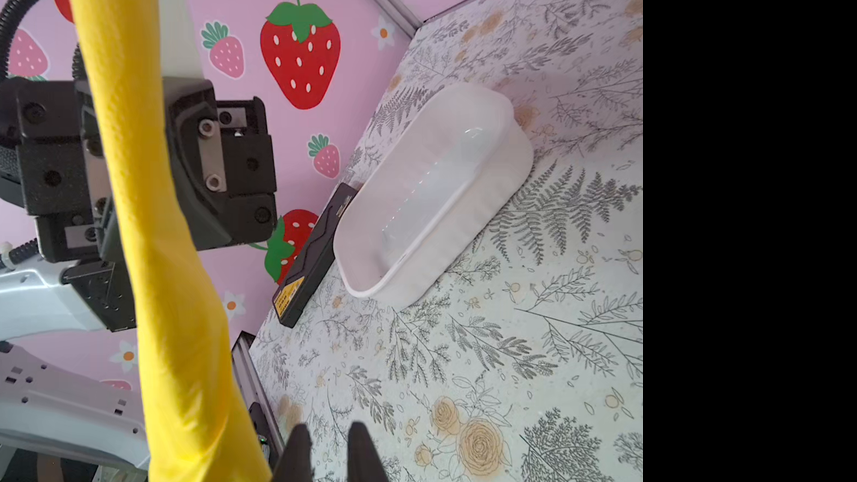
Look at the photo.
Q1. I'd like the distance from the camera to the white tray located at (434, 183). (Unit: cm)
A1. It's 48.0 cm away.

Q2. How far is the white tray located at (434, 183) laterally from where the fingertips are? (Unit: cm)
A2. About 14.4 cm right.

